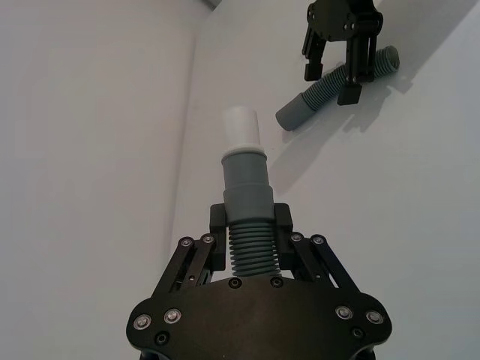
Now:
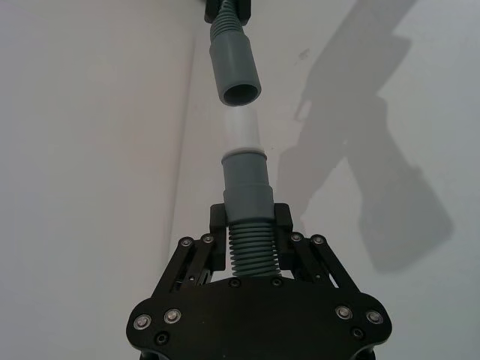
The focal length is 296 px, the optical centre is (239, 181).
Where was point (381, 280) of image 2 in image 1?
[382, 279]
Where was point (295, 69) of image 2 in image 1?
[297, 70]
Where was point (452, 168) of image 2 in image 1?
[452, 168]
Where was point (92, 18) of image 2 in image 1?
[94, 17]
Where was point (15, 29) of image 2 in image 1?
[17, 28]
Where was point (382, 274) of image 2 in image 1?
[383, 272]
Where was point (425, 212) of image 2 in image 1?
[425, 212]
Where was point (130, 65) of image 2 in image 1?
[132, 65]
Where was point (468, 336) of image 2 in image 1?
[467, 333]
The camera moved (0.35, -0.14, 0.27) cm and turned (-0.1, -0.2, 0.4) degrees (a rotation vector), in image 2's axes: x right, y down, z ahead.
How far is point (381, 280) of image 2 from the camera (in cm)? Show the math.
Same point in image 1: (382, 279)
Lens distortion: small
With the camera's turn undone = (382, 279) rotated by (0.1, 0.2, -0.4) degrees = (384, 278)
Parallax in x = 384 - 381 = 3 px, too small to triangulate
Depth by eye ≈ 22.0 cm
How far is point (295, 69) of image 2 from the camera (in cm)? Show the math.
Same point in image 1: (297, 70)
Lens distortion: small
With the camera's turn undone = (297, 70) rotated by (0.1, 0.2, -0.4) degrees = (297, 69)
Parallax in x = 297 - 295 = 2 px, too small to triangulate
Depth by eye ≈ 44.7 cm
